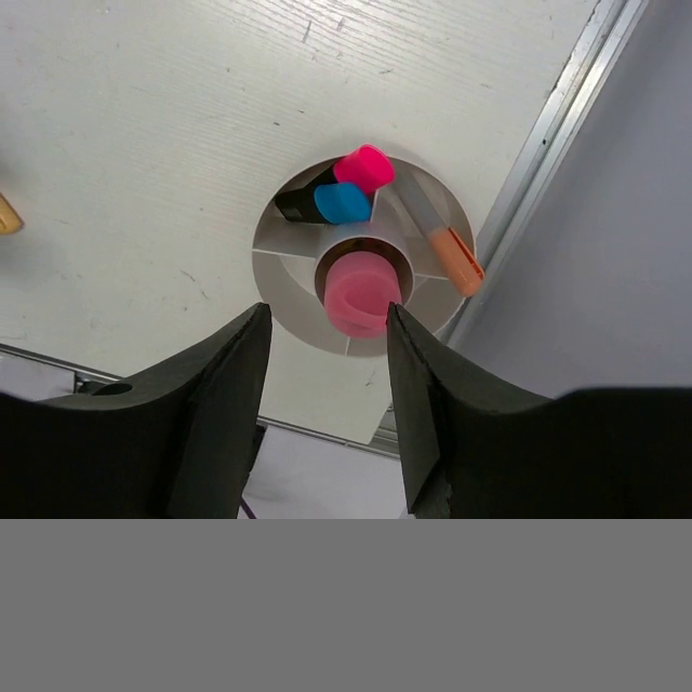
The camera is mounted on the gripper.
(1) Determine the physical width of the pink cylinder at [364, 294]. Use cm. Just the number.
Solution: 4.2
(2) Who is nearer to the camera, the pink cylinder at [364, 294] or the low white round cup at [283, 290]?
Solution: pink cylinder
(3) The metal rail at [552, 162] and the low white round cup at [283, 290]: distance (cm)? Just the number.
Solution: 25.2
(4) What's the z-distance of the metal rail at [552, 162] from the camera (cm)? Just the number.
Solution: 36.2
